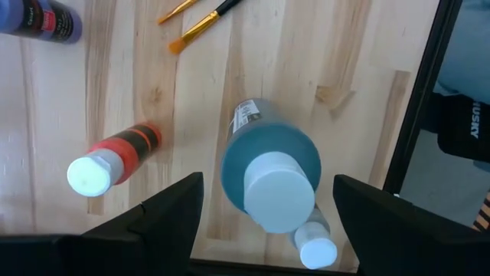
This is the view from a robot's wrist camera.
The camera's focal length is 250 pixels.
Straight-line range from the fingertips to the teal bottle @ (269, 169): 0.012 metres.
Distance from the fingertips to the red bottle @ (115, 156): 0.115 metres.
